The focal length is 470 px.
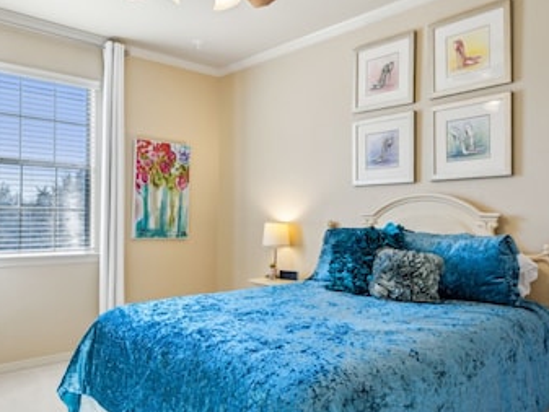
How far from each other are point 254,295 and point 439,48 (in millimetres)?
2087

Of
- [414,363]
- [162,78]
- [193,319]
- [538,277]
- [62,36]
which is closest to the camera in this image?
[414,363]

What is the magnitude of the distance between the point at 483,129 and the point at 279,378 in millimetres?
2350

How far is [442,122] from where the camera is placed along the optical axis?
329cm

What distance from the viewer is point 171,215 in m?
4.46

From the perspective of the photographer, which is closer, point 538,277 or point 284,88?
point 538,277

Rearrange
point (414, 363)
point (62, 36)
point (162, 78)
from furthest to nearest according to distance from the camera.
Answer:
point (162, 78) > point (62, 36) > point (414, 363)

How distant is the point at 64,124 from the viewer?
12.7 feet

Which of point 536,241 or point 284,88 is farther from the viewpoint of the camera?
point 284,88

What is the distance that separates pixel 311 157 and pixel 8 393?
2.93m

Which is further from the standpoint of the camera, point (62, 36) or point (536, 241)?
point (62, 36)

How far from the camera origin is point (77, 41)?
3.87m

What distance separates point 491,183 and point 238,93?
258 cm

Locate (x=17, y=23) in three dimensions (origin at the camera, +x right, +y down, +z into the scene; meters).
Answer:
(-2.01, -1.42, 3.48)

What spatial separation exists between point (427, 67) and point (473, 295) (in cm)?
163

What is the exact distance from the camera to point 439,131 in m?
3.31

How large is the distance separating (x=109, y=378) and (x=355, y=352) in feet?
3.73

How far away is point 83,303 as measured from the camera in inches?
153

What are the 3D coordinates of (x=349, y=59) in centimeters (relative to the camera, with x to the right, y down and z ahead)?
(57, -116, 384)

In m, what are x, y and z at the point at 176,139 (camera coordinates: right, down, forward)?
(-0.98, -0.66, 4.55)

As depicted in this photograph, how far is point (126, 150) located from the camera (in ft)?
13.6

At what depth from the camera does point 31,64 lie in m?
3.61

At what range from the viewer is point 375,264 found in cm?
282
